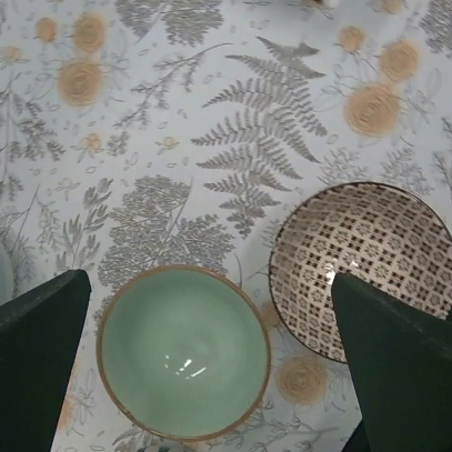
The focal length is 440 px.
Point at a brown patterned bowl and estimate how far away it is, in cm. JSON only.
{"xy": [371, 231], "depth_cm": 32.0}
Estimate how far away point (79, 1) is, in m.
0.363
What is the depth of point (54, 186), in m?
0.370
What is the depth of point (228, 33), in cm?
34.4
